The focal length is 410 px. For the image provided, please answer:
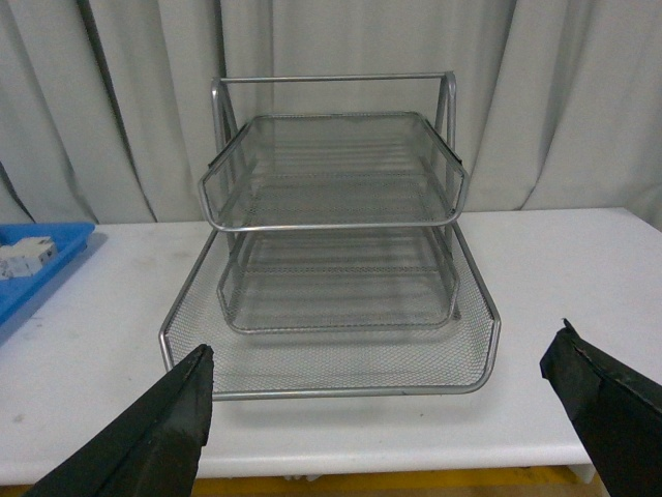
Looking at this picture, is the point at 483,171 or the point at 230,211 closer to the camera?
the point at 230,211

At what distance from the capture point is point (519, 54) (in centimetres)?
58.8

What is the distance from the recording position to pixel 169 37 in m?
0.561

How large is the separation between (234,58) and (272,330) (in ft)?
1.268

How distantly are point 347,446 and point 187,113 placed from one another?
51.2 cm

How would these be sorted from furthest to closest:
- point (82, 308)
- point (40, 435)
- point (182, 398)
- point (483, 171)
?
1. point (483, 171)
2. point (82, 308)
3. point (40, 435)
4. point (182, 398)

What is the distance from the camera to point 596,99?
61.3cm

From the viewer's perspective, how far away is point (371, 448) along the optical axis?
0.357m

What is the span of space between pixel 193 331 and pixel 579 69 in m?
0.612

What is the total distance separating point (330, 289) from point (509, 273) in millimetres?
258

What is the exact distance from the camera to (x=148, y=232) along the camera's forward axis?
2.320 feet

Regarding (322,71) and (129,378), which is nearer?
(129,378)

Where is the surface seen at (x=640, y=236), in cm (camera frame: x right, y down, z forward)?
(50.7, -2.8, 66.9)

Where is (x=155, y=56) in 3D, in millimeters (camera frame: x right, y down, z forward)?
(-253, -284, 588)

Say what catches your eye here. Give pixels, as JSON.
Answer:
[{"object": "wire rack", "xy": [331, 222]}]

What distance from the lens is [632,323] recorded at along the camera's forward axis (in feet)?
1.613

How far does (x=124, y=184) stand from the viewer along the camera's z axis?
68.5 centimetres

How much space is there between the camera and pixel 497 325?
29.7cm
